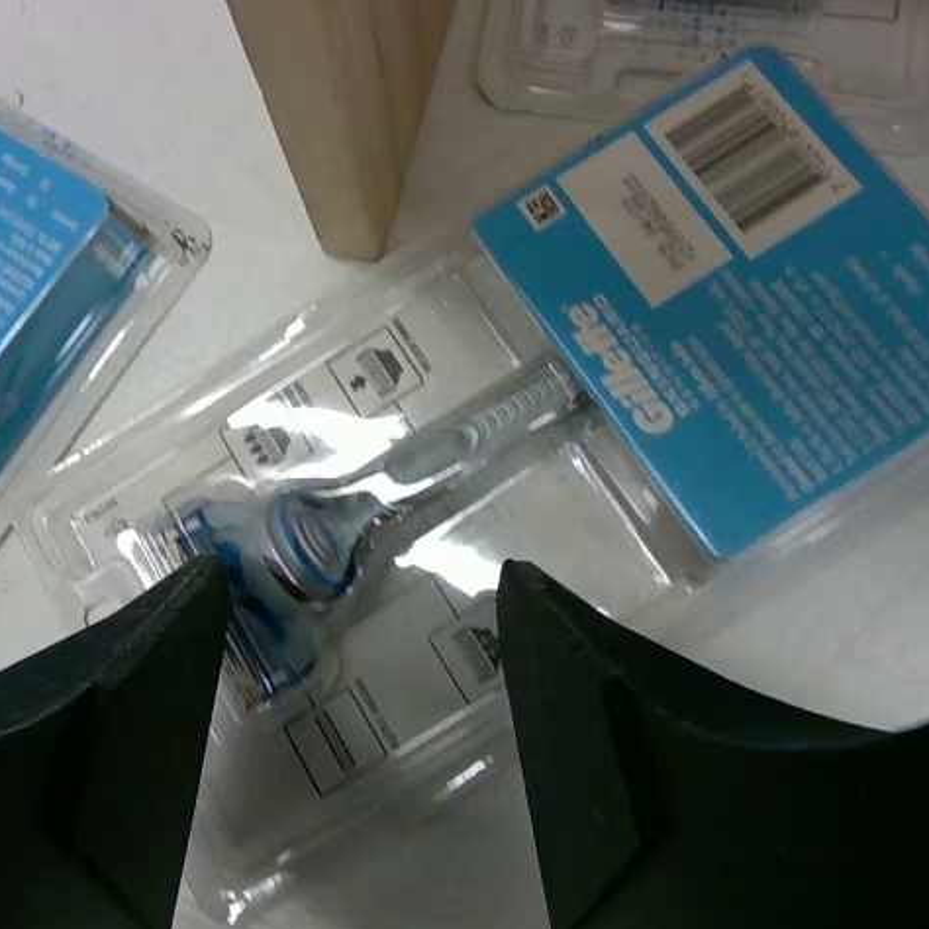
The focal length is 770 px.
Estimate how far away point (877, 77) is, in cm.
16.8
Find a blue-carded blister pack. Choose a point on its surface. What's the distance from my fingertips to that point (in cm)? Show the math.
Where the fingertips would meet: at (349, 565), depth ≈ 14.9 cm
Blue-carded blister pack: at (767, 314), depth ≈ 13.7 cm
Forward = object depth − fingertip depth = 13.7 − 14.9 = -1.2 cm
Right of the fingertips ≈ 7.5 cm
Down from the fingertips ≈ -4.6 cm
Distance = √(forward² + right² + down²) = √((-1.2)² + 7.5² + (-4.6)²) = 8.9 cm
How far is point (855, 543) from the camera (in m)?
0.149
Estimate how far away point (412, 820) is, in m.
0.149
